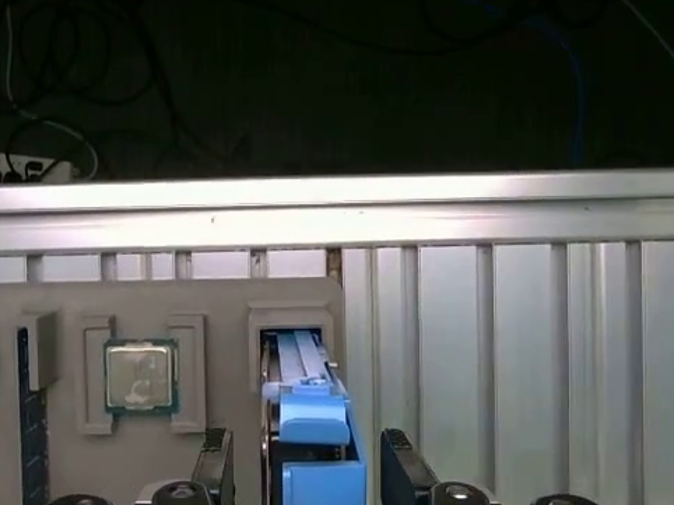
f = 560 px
The breadth of the processor chip at 140,368 is about 3 cm.
Looking through the camera, the processor chip at 140,368 is about 27 cm away.
